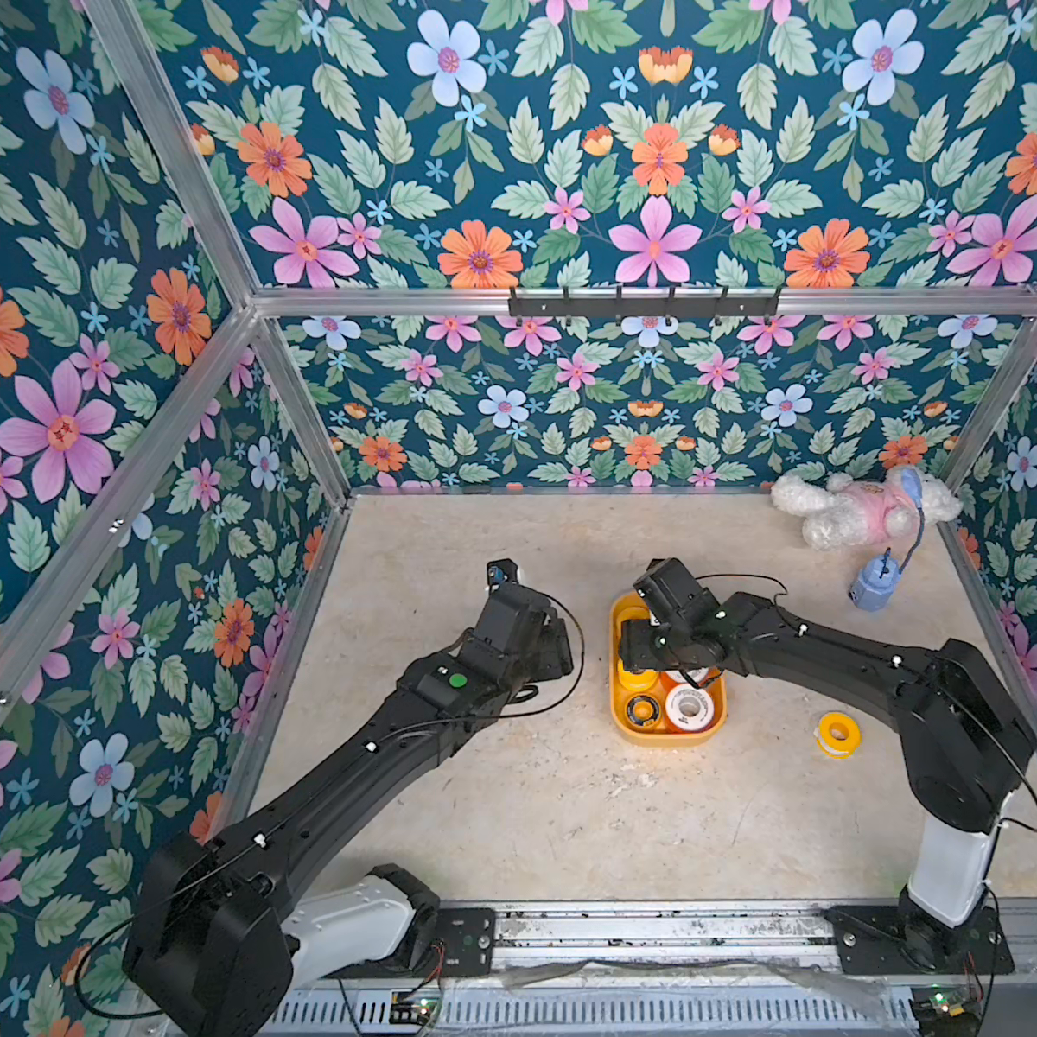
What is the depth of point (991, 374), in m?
1.061
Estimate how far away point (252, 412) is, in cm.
99.4
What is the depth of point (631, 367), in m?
1.061
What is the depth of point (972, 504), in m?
1.185
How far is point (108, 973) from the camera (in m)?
0.710
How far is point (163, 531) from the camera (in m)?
0.807
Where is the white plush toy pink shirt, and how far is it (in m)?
(839, 512), 1.057 m
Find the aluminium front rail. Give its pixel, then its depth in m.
(537, 943), 0.766 m
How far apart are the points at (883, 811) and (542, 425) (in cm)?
81.7
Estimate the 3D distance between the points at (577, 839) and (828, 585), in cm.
58.4
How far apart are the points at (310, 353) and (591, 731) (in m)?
0.753
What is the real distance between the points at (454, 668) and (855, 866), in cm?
58.8
